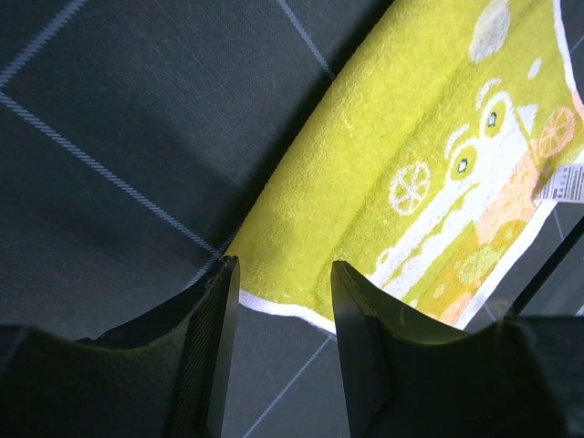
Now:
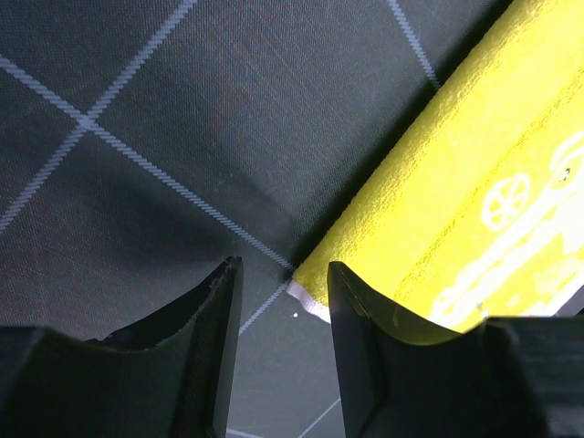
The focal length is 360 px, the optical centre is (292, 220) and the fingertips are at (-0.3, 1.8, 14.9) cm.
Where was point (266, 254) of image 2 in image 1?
[184, 233]
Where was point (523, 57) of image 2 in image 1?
[399, 53]
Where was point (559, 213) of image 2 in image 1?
[467, 203]
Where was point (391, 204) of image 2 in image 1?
[299, 185]
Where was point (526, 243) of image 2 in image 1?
[441, 232]
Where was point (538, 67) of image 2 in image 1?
[416, 63]
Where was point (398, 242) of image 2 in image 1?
[312, 224]
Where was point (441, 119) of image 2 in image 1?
[334, 105]
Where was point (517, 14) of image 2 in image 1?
[390, 19]
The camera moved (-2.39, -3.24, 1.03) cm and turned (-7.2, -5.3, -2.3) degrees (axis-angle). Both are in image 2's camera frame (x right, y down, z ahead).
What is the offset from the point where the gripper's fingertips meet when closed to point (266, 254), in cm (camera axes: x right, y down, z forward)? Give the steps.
Same point in image 1: (184, 233)
Lens distortion: small
With the camera's turn undone = (184, 233) rotated by (7.2, 5.3, 2.3) degrees = (220, 184)
Disparity in y = 184 - 254 = -70 px
Pixels from centre = 184 - 220 = -36 px
Depth = (focal length * move down - pixels from centre * move ahead) / disparity = (360 * (-3.24) - (-36) * 1.03) / (-70) = (-1166.4 - (-37.08)) / (-70) = -1129.32 / (-70) = 16.1 cm
Right of the camera = (x - centre x) * depth / focal length = (266 - 292) * 16.1 / 360 = -1.2 cm
Down from the camera = (y - centre y) * depth / focal length = (254 - 220) * 16.1 / 360 = 1.5 cm
Offset = (right, down, depth) - fingertips = (-1.2, 1.5, 16.1) - (-0.3, 1.8, 14.9) = (-0.9, -0.3, 1.2) cm
If I closed now, would that point be between the fingertips? maybe
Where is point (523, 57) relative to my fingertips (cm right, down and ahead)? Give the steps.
Same point in image 1: (399, 53)
Lens distortion: small
With the camera's turn undone = (399, 53) rotated by (7.2, 5.3, 2.3) degrees = (454, -7)
Disparity in x = 454 - 523 = -69 px
Pixels from centre = 454 - 292 = 162 px
Depth = (focal length * move right - pixels from centre * move ahead) / disparity = (360 * (-2.39) - 162 * 1.03) / (-69) = (-860.4 - 166.86) / (-69) = -1027.26 / (-69) = 14.9 cm
Right of the camera ~ 9.7 cm
Down from the camera ~ -6.9 cm
Offset = (right, down, depth) - fingertips = (9.7, -6.9, 14.9) - (-0.3, 1.8, 14.9) = (10.0, -8.7, 0.0) cm
If I closed now, would that point be between the fingertips? no
